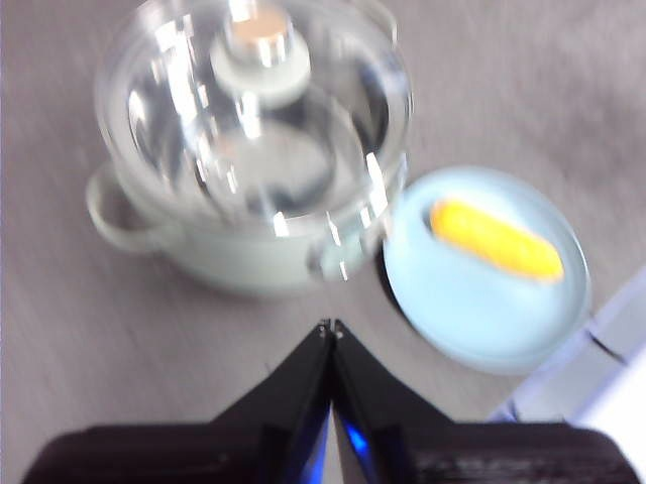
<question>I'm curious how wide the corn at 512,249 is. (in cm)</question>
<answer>4 centimetres or so.</answer>
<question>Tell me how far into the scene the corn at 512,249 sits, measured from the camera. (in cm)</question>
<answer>I'd estimate 43 centimetres.</answer>
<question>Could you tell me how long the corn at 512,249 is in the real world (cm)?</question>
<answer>My estimate is 13 centimetres.</answer>
